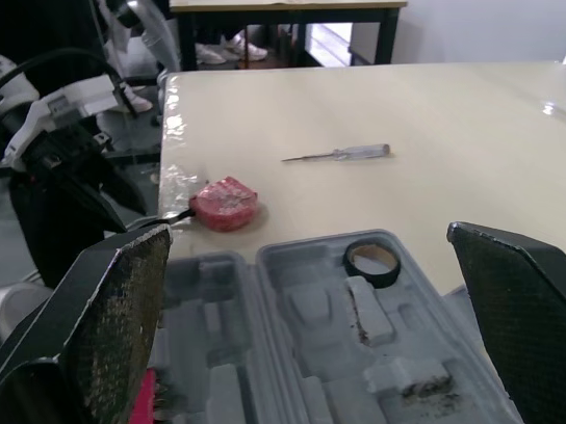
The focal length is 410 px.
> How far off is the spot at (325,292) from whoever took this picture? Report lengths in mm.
299 mm
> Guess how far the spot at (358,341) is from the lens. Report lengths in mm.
266 mm
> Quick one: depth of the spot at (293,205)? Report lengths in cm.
40.5 cm
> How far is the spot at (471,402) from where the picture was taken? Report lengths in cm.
23.5 cm
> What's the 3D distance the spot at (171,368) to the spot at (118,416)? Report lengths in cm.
19.9 cm
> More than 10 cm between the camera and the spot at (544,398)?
no
